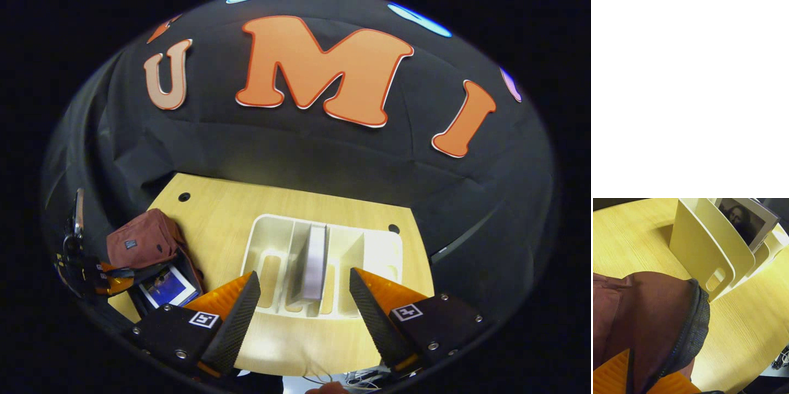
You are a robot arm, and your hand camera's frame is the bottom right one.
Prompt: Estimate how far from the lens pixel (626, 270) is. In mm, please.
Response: around 392 millimeters

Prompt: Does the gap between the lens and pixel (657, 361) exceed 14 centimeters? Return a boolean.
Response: false

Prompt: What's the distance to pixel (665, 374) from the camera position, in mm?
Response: around 104 millimeters

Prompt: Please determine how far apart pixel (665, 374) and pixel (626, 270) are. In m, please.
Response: around 0.354 meters

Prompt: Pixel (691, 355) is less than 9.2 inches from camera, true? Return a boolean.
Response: true

